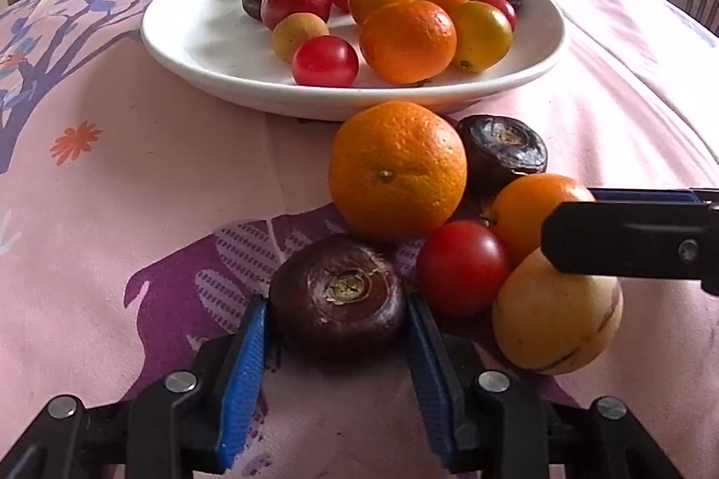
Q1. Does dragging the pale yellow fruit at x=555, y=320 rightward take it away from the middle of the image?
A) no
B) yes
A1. B) yes

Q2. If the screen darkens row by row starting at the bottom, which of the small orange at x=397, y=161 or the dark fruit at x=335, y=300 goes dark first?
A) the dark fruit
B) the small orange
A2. A) the dark fruit

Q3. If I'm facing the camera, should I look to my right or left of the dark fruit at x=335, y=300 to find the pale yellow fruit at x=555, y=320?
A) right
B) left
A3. B) left

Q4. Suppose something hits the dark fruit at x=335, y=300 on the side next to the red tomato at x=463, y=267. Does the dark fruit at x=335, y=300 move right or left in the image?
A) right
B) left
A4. B) left

